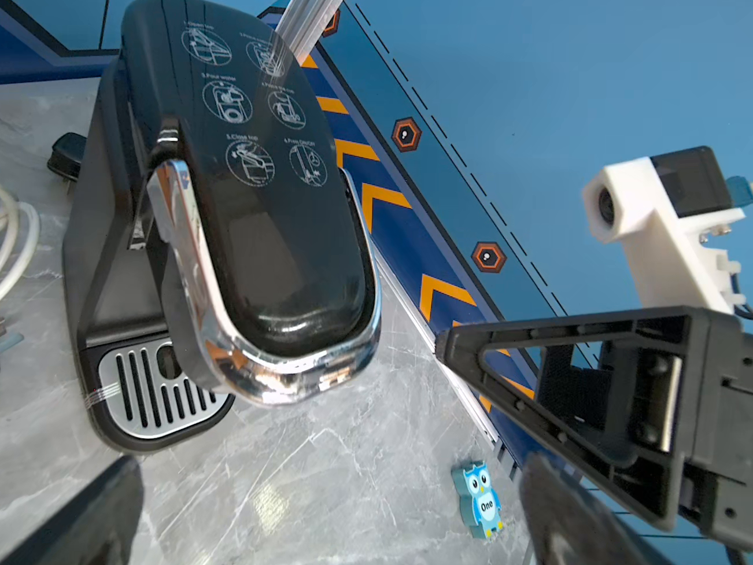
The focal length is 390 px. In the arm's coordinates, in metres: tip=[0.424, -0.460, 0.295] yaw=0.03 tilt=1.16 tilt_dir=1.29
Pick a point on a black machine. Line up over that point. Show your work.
Black machine: at (225, 298)
Spot straight below the gripper: (117, 515)
Offset right in the picture ≈ -0.021 m, after correcting for the viewing angle (in raw pixels, the point is right of the landing spot)
Offset up in the picture ≈ 0.058 m
Picture right, in the arm's axes = (cos(yaw), sin(yaw)) = (cos(0.03), sin(0.03)) = (1.000, 0.030)
Picture up, in the arm's axes = (-sin(yaw), cos(yaw)) = (-0.030, 1.000)
Move = offset right × picture right + offset up × picture up = -0.021 × (1.000, 0.030) + 0.058 × (-0.030, 1.000) = (-0.023, 0.057) m
Goal = tip + move = (0.424, -0.460) + (-0.023, 0.057) = (0.401, -0.403) m
Length of the move = √((-0.023)² + 0.057²) = 0.061 m
Lined up to begin with (within 0.02 m)? 0.061 ≥ 0.02, so no
